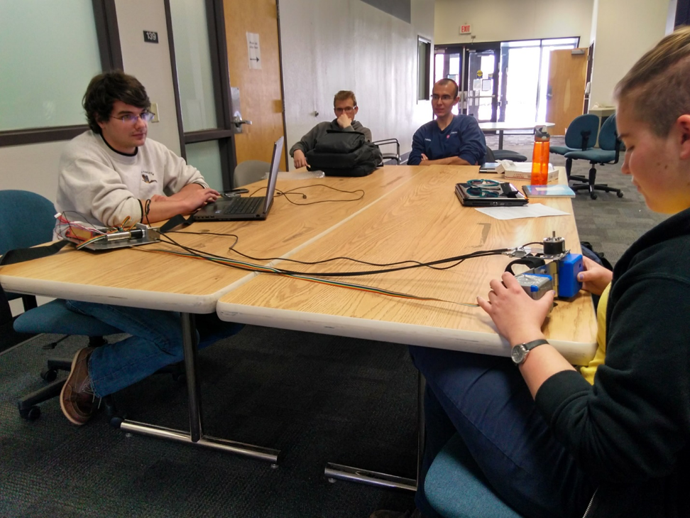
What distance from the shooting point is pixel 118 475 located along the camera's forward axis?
1.55m

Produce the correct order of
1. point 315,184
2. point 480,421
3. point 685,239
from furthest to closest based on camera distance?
point 315,184 > point 480,421 > point 685,239

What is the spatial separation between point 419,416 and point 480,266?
49cm

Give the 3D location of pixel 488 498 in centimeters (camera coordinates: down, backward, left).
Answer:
(39, -82, -23)

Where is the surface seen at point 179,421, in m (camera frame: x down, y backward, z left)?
(0.59, -1.84, 0.61)

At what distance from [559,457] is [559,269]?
376 mm

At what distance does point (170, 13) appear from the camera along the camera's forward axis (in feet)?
11.2

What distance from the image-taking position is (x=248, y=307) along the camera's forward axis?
3.25 ft

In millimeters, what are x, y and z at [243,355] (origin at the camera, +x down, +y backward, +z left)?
(440, -2297, 465)

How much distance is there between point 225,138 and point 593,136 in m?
4.17

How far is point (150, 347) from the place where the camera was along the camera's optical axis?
1.57 m

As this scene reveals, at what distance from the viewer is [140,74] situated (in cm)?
324

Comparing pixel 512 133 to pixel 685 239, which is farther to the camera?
pixel 512 133

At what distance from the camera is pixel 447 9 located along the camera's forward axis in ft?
39.7

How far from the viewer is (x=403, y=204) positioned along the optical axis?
1970 mm

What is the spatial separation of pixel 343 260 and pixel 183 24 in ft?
10.5

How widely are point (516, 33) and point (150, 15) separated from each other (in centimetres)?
1078

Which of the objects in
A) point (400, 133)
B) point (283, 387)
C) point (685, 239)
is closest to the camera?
point (685, 239)

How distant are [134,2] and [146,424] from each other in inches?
105

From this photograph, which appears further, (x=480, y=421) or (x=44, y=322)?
(x=44, y=322)

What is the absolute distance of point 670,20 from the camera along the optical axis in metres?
4.90

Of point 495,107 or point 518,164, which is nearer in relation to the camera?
point 518,164

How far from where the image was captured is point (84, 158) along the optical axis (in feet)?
5.69
